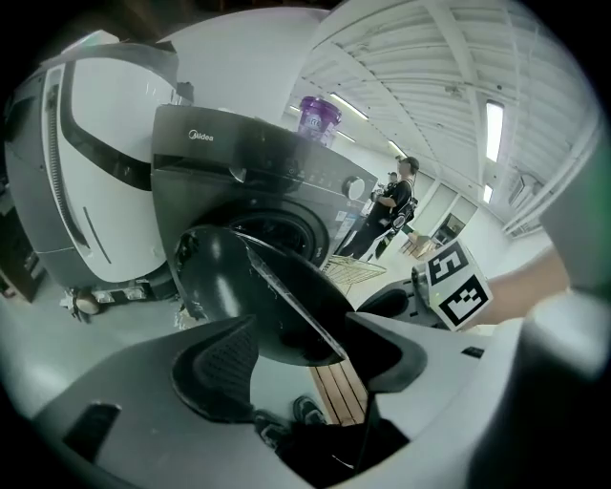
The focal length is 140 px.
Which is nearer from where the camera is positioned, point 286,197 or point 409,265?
point 286,197

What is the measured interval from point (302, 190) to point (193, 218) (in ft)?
0.857

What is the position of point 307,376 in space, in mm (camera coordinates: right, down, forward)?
(31, 637, 553)

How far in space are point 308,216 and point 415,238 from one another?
4.365 m

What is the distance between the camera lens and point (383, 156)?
457.5 cm

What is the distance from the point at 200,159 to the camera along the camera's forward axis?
21.1 cm

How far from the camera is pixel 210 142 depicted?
0.200m

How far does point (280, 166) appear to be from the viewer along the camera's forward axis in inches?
10.89

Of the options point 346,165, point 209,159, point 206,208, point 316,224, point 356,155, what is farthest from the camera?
point 356,155

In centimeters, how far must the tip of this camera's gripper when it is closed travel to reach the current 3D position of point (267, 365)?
69.6

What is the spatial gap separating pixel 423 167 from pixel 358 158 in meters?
2.522

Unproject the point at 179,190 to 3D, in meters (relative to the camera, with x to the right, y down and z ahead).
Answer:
(-0.250, -0.112, 0.231)

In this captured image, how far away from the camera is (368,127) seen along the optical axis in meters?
3.446

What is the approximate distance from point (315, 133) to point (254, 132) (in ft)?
1.101

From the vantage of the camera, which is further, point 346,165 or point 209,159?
point 346,165

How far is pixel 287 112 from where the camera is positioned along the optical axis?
342.8cm

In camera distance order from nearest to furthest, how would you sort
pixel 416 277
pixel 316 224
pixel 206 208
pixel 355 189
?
pixel 416 277 < pixel 206 208 < pixel 355 189 < pixel 316 224

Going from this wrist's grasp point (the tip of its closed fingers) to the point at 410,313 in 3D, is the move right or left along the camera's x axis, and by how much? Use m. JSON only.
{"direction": "right", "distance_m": 0.152}

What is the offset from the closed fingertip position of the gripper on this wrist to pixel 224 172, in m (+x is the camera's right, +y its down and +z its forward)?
(-0.158, -0.197, 0.135)

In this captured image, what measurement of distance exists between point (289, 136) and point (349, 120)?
16.846 feet

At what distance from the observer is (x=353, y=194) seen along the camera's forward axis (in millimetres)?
383

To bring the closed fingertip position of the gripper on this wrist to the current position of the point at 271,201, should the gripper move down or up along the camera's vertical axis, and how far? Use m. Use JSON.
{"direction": "up", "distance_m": 0.155}

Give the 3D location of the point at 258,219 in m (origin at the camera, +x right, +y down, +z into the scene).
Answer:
(-0.108, -0.065, 0.348)

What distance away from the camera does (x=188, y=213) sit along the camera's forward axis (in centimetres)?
26.8

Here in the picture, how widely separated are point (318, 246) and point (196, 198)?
395mm

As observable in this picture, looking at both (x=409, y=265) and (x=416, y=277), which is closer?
(x=416, y=277)

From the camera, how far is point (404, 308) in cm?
18.7
